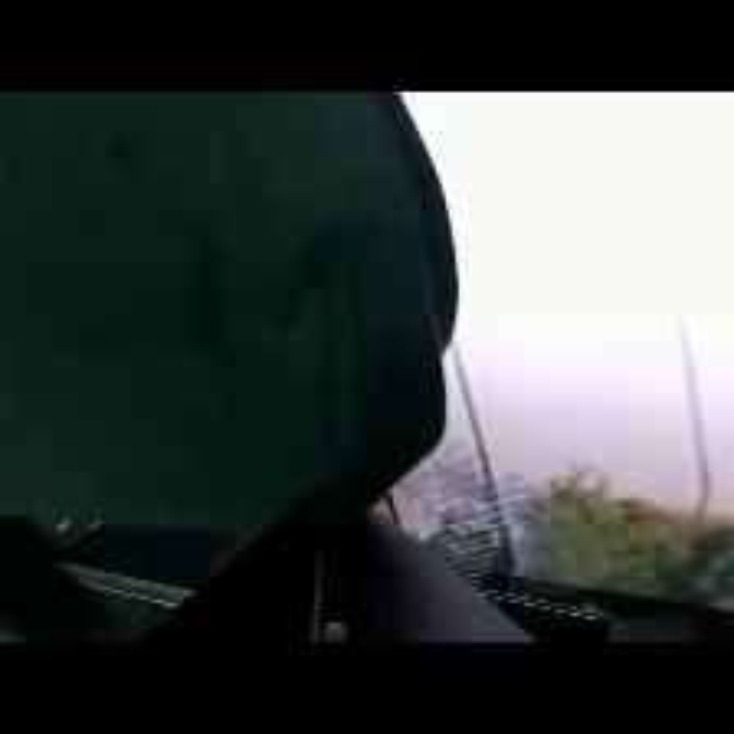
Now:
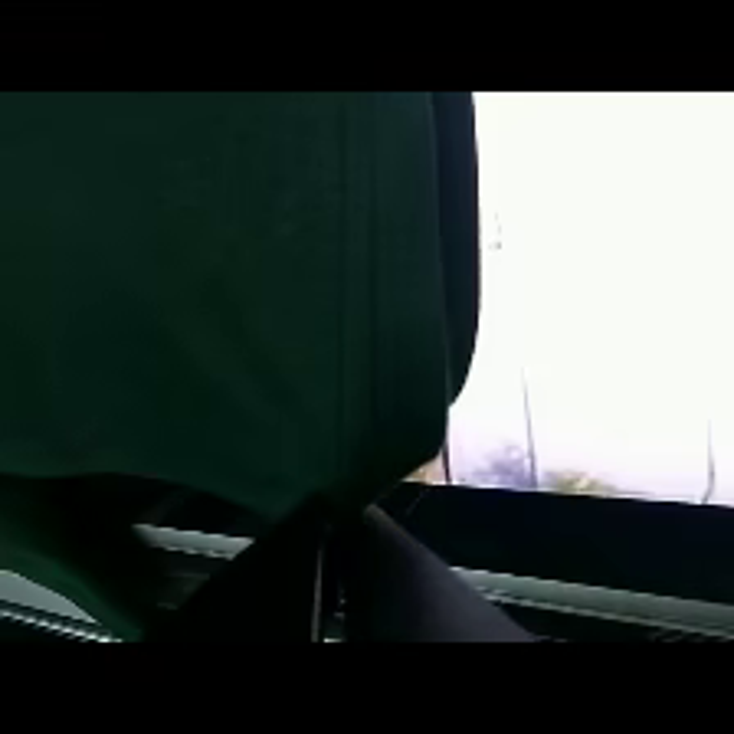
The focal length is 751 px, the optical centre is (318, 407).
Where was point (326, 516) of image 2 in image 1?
on the gripper
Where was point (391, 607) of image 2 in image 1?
on the gripper
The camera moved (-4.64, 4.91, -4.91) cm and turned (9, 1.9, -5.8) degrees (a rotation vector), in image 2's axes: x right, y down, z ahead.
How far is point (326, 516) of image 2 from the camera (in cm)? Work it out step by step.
Same point in image 1: it moves with the camera, so can't triangulate
Estimated depth ≈ 14.8 cm
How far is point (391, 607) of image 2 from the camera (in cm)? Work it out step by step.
Same point in image 1: it moves with the camera, so can't triangulate
Estimated depth ≈ 10.9 cm
